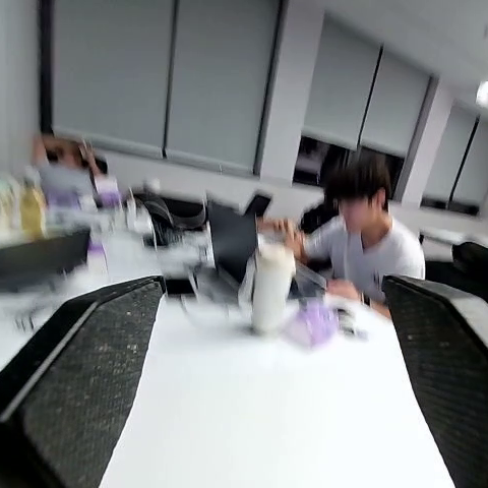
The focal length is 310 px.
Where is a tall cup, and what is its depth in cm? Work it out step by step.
Location: (273, 259)
Opposite edges: (269, 334), (276, 244)
Span in pixels = √((276 - 269)² + (334 - 244)²) = 90 px
Physical span ≈ 19.4 cm
Depth = focal length · physical span / span in pixels = 310 · 19.4 / 90 = 66.8 cm
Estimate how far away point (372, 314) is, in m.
0.871
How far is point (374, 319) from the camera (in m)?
0.842
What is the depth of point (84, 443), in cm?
6.0
